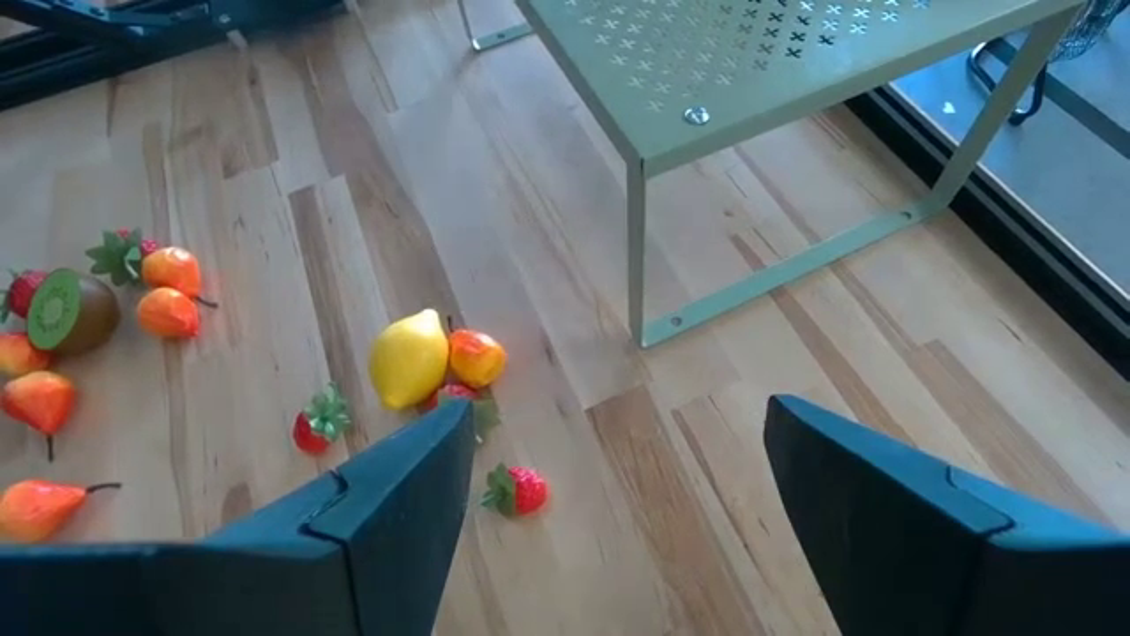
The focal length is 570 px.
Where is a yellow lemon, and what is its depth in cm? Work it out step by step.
Pixel: (410, 345)
Edge pixels: (371, 376), (447, 346)
Span in the image = sqrt((447 - 371)**2 + (376 - 346)**2) = 82 px
Physical span ~ 4.4 cm
Depth = focal length * physical span / span in the image = 570 * 4.4 / 82 = 30.6 cm
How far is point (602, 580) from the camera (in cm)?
28.1
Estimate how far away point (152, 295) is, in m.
0.352
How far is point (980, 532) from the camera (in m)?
0.058
